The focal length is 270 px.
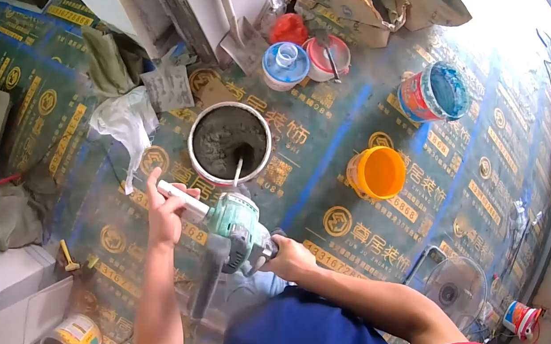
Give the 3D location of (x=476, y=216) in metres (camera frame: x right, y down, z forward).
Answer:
(1.439, 0.254, 1.525)

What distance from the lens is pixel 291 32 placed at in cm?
129.1

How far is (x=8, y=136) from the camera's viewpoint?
106.8cm

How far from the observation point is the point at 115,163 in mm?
1230

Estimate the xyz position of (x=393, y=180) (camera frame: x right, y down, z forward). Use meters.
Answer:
(0.589, 0.028, 1.270)

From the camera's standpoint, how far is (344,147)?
1.416m

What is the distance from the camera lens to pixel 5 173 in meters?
1.060

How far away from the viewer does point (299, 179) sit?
1.366 m

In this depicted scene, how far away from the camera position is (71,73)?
1.192 m

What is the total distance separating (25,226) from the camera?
103.3 centimetres

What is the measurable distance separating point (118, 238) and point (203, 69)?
1.007 m

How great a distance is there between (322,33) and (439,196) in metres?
1.167

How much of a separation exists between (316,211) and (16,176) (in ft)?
5.942

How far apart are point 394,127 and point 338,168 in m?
0.436

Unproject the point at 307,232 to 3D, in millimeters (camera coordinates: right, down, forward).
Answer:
(169, 309, 1382)

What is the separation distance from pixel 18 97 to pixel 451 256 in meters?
3.059

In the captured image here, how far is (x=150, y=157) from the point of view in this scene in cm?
127.5

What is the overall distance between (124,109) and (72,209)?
635 mm
